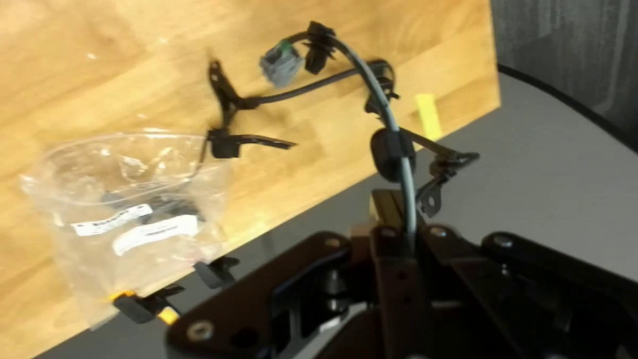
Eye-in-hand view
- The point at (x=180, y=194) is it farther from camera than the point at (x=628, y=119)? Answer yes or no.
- no
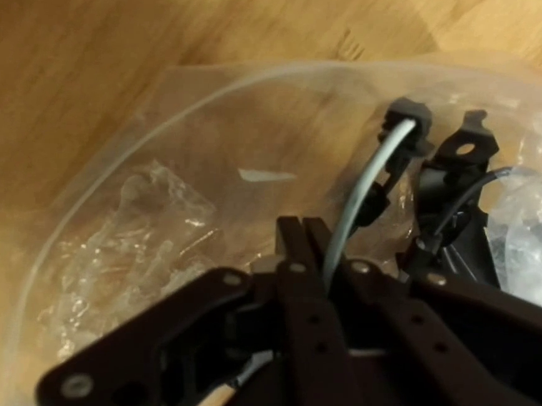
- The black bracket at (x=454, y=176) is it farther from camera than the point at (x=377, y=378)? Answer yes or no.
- yes
